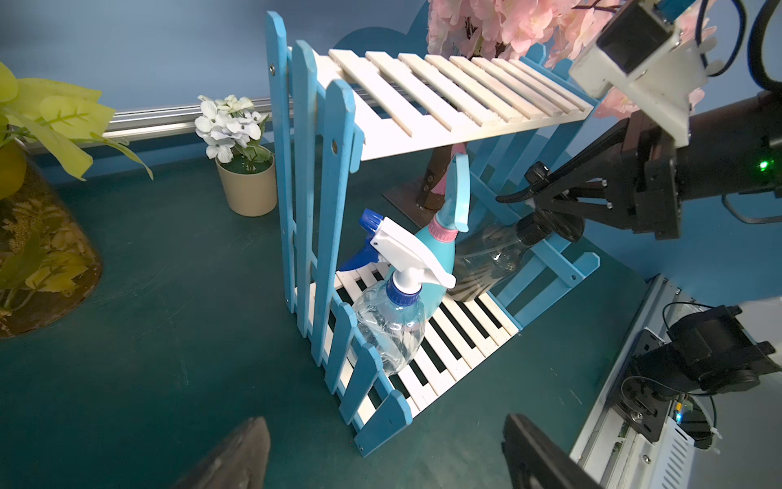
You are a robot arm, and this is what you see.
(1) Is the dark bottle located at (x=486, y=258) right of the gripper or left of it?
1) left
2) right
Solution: 2
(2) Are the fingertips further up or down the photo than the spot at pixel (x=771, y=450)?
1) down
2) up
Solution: 2
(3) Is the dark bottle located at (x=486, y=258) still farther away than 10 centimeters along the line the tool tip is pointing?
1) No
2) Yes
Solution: 2
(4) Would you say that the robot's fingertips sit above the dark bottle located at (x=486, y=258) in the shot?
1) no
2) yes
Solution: 1
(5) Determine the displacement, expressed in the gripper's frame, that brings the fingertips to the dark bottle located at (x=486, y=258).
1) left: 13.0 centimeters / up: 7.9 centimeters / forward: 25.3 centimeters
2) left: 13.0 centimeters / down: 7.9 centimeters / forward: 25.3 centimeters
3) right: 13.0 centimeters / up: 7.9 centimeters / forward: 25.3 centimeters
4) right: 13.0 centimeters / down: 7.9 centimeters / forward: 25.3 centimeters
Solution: 4
